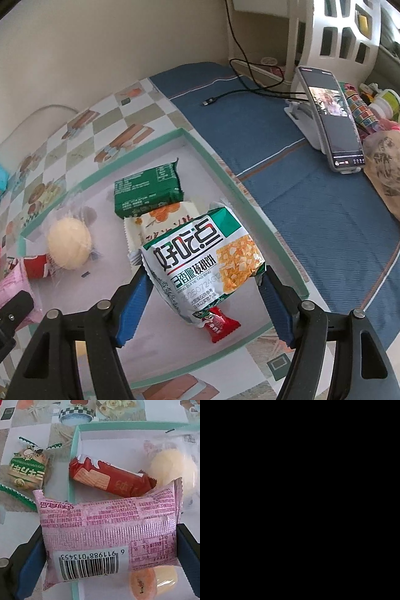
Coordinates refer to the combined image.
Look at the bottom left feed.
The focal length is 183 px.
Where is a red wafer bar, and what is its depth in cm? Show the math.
Pixel: (112, 480)
Edge pixels: (107, 492), (115, 466)
Size in the image = sqrt((115 - 107)**2 + (492 - 466)**2) = 27 px
Physical size ~ 2.3 cm
Distance = focal length * physical size / size in the image = 183 * 2.3 / 27 = 15.6 cm
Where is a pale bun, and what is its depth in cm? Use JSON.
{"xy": [173, 468], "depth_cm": 16.8}
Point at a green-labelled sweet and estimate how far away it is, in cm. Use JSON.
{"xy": [27, 471], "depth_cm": 18.5}
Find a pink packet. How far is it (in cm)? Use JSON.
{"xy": [109, 535], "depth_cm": 9.2}
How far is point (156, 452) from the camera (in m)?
0.184
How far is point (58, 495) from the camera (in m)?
0.197
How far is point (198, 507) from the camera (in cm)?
19.5
